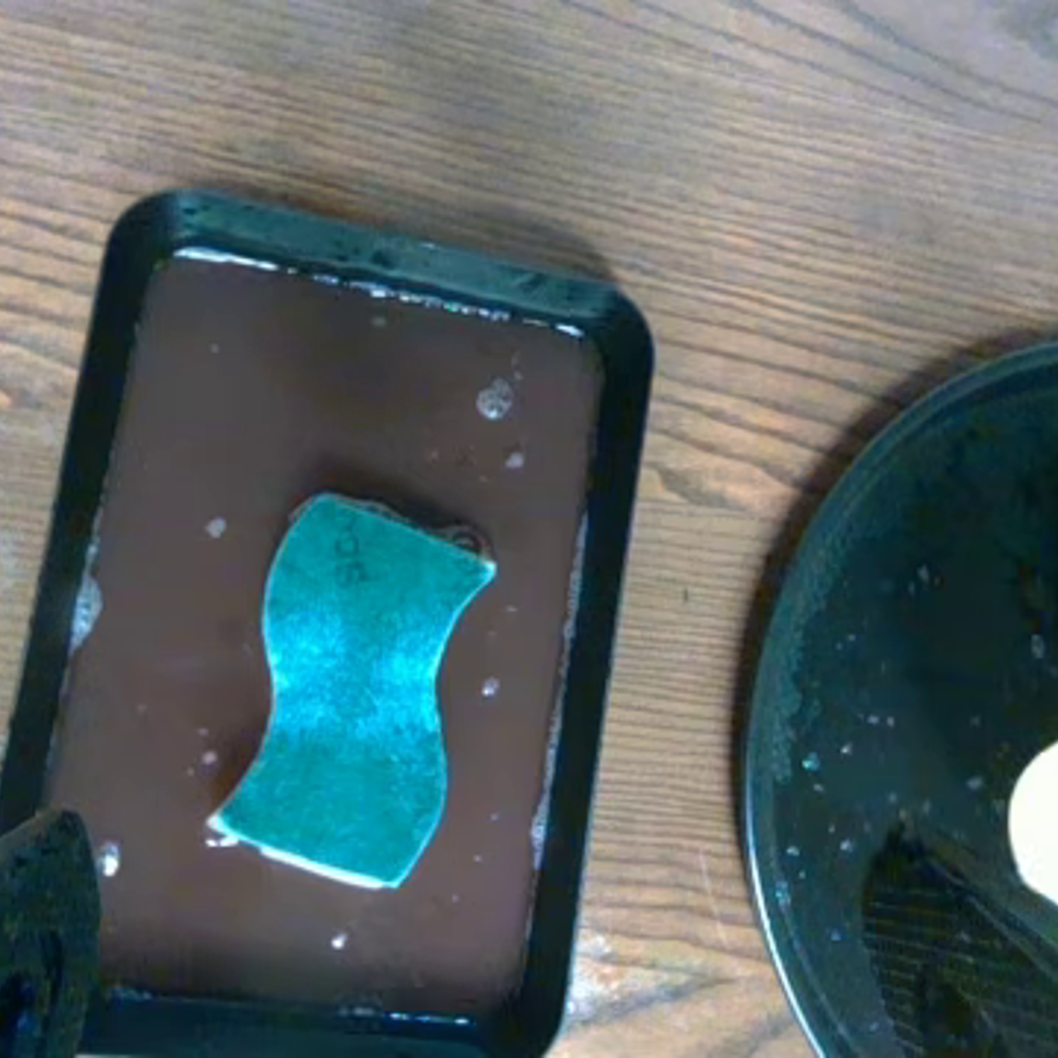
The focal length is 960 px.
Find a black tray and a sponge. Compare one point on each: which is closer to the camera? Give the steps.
Black tray: at (862, 677), depth ~ 38.1 cm
Sponge: at (354, 686), depth ~ 32.0 cm
Compare the depths: 32.0 < 38.1
Closer to the camera: sponge
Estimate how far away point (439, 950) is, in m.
0.341
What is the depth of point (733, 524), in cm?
38.4
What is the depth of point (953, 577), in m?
0.393
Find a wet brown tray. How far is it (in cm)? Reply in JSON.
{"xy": [171, 442], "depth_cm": 33.9}
